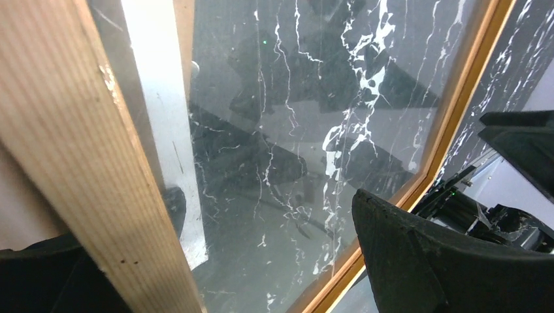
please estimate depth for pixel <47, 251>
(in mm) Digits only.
65
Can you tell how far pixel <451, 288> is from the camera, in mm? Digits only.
67
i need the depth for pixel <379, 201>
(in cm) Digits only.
12.0
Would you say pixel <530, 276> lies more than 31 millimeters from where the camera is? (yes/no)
Yes.
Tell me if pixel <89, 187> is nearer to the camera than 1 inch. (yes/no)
No.
